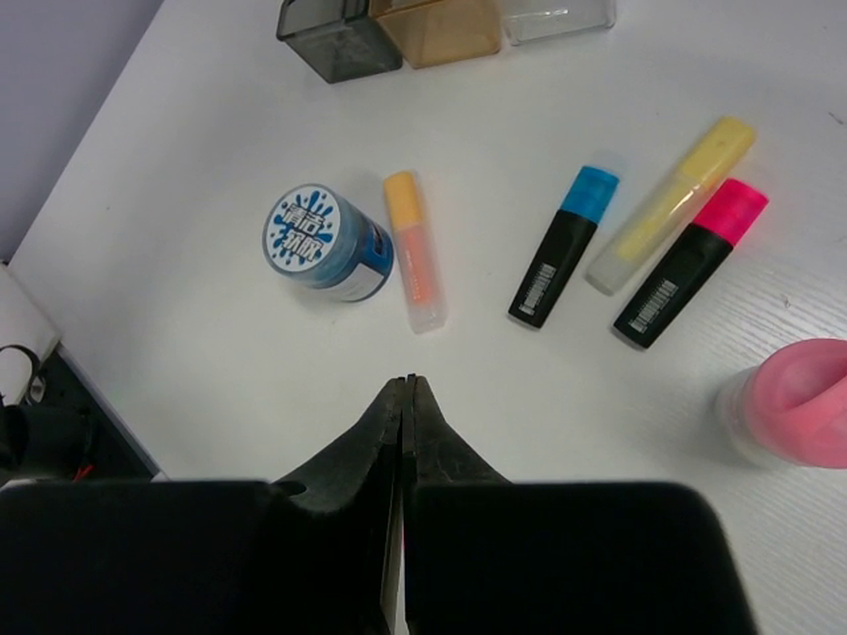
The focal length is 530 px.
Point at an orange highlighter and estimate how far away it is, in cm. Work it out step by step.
Location: (414, 252)
Endpoints: (399, 172), (431, 330)
Span in pixels = sqrt((431 - 399)**2 + (330 - 172)**2) = 161 px
Actual span ~ 11.7 cm
Distance = focal length * actual span / span in pixels = 530 * 11.7 / 161 = 38.5 cm
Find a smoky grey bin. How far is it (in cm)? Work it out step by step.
Location: (339, 33)
Endpoints: (281, 41), (392, 41)
Span in pixels = 392 - 281 = 111 px
Actual span ~ 8.5 cm
Distance = focal length * actual span / span in pixels = 530 * 8.5 / 111 = 40.6 cm
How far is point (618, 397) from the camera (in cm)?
30.1
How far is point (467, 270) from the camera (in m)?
0.36
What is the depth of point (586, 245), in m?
0.32
